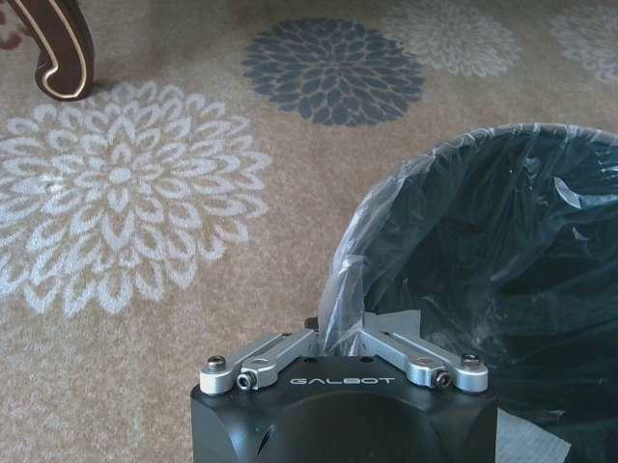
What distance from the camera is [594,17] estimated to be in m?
1.03

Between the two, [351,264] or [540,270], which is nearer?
[351,264]

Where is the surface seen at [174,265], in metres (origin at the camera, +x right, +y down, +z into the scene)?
(-0.179, 0.038, 0.500)

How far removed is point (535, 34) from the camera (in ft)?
3.12

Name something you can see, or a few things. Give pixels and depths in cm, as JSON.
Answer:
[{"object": "bin", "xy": [501, 259], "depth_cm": 22.9}]

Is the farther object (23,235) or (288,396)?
(23,235)

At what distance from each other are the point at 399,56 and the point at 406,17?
17.5 centimetres

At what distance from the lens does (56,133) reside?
601 millimetres

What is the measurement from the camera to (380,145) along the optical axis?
66.8 cm

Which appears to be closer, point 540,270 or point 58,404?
point 540,270

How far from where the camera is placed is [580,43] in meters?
0.95

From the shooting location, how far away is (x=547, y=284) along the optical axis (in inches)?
9.23

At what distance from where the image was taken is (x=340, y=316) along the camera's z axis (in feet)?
0.51

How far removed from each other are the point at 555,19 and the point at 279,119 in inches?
34.02

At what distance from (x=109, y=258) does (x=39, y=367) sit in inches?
5.70

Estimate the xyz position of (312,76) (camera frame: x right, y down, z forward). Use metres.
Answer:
(0.003, -0.319, 0.754)

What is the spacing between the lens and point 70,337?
0.44 metres

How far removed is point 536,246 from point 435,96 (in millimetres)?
622
